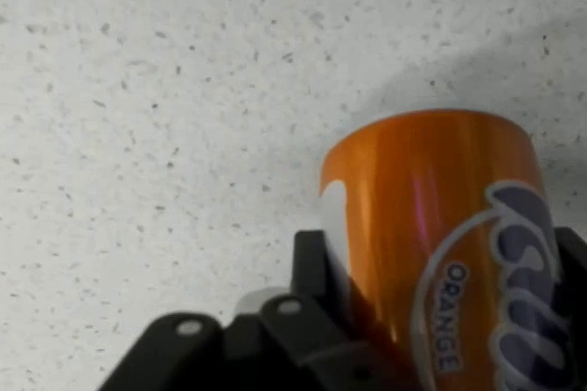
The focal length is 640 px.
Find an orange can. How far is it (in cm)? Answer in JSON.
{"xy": [443, 246], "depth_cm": 13.5}
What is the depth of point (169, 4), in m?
0.181
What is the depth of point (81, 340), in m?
0.275
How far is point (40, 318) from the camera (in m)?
0.265
